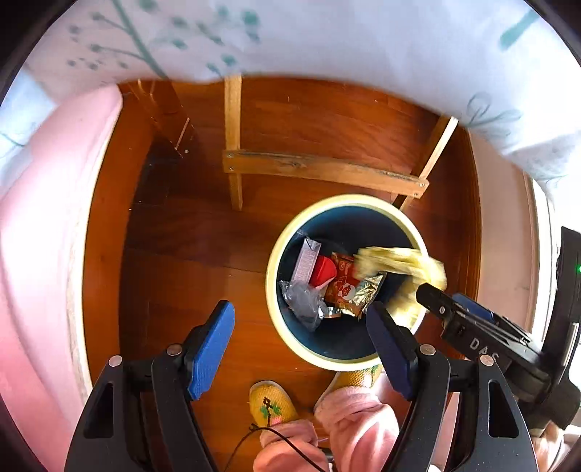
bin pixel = (312, 354)
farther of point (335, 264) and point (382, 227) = Point (335, 264).
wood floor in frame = Yep.
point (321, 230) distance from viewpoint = 43.6 centimetres.
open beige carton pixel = Not found.
